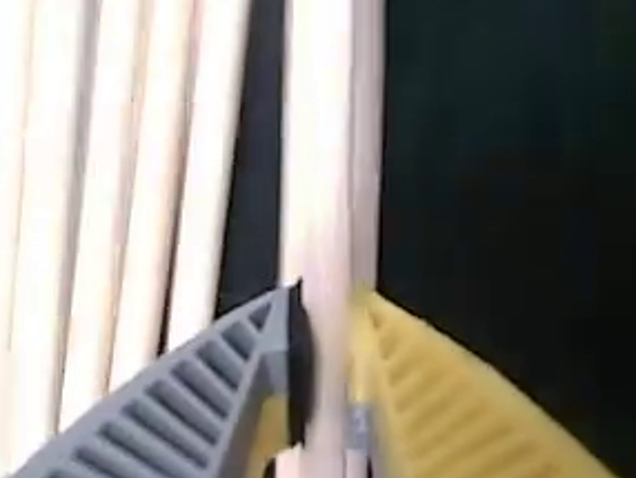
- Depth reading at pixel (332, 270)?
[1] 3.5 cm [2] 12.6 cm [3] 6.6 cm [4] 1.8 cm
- 2
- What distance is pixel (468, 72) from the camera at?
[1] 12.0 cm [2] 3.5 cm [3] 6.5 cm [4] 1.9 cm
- 1
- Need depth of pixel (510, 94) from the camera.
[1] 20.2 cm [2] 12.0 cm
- 2
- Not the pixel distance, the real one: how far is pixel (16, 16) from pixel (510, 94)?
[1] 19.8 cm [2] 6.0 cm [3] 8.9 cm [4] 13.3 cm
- 2
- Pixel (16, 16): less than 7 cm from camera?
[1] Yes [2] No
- 2
